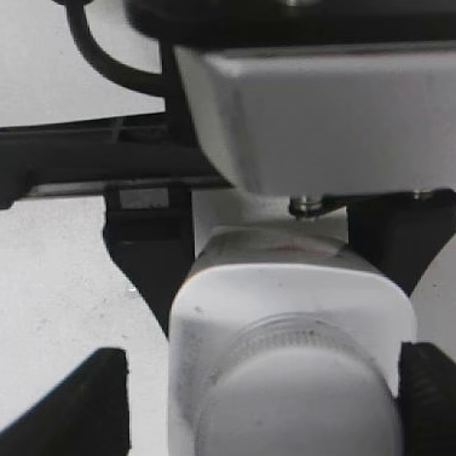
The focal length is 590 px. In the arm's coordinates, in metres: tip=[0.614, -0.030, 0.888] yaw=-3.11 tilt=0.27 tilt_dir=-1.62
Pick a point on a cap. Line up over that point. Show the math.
Cap: at (296, 451)
Where the gripper would land: (265, 391)
Offset right in the picture ≈ 0.005 m
Offset up in the picture ≈ -0.005 m
Picture right, in the arm's axes = (cos(yaw), sin(yaw)) = (cos(-3.11), sin(-3.11)) = (-1.000, -0.032)
Picture up, in the arm's axes = (-sin(yaw), cos(yaw)) = (0.032, -1.000)
Move = offset right · picture right + offset up · picture up = 0.005 · (-1.000, -0.032) + (-0.005) · (0.032, -1.000) = (-0.005, 0.005) m
New position = tip + move = (0.614, -0.030) + (-0.005, 0.005) = (0.609, -0.025) m
Length of the move = √((-0.005)² + 0.005²) = 0.007 m
Lined up before the move (within 0.02 m)? 0.007 < 0.02, so yes
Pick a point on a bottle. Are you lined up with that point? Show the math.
Bottle: at (292, 301)
Where the gripper would land: (265, 391)
Offset right in the picture ≈ 0.006 m
Offset up in the picture ≈ 0.016 m
Picture right, in the arm's axes = (cos(yaw), sin(yaw)) = (cos(-3.11), sin(-3.11)) = (-1.000, -0.032)
Picture up, in the arm's axes = (-sin(yaw), cos(yaw)) = (0.032, -1.000)
Move = offset right · picture right + offset up · picture up = 0.006 · (-1.000, -0.032) + 0.016 · (0.032, -1.000) = (-0.005, -0.016) m
New position = tip + move = (0.614, -0.030) + (-0.005, -0.016) = (0.609, -0.046) m
Length of the move = √((-0.005)² + (-0.016)²) = 0.017 m
Lined up (within 0.02 m)? 0.017 < 0.02, so yes
